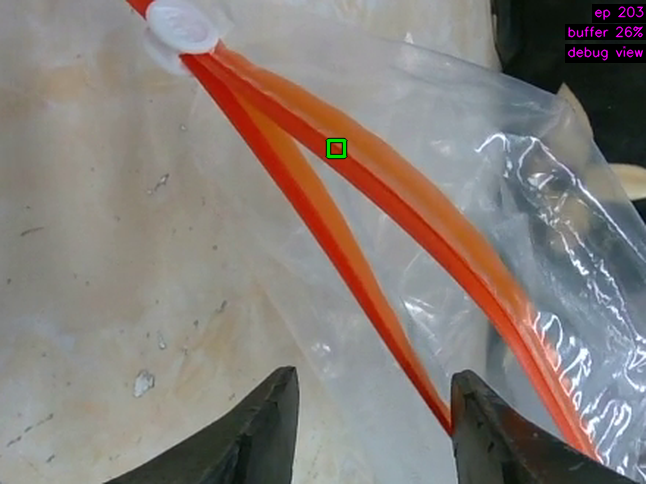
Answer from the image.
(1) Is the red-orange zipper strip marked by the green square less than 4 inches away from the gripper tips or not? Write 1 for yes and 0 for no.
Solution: 1
